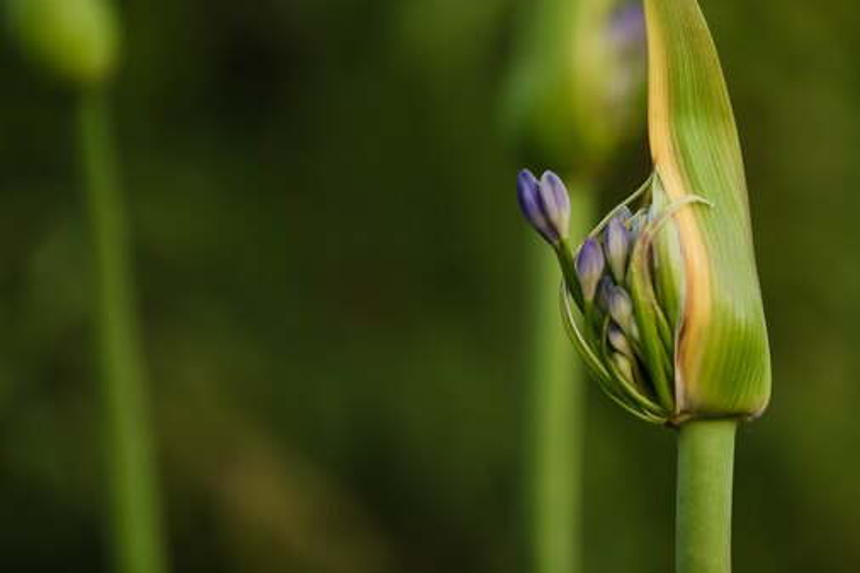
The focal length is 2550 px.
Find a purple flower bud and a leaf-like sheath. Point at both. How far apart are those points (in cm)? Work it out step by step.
Purple flower bud: pixel (534, 206), depth ~ 34.6 cm
Leaf-like sheath: pixel (706, 175), depth ~ 34.2 cm
Offset in the image plane ~ 2.3 cm
Depth offset = 34.6 - 34.2 = 0.4 cm
Straight-line distance = sqrt(offset in the image plane**2 + depth offset**2) = sqrt(2.3**2 + 0.4**2) = 2.3 cm
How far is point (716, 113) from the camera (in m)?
0.343
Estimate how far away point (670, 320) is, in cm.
34.0
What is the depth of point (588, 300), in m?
0.338
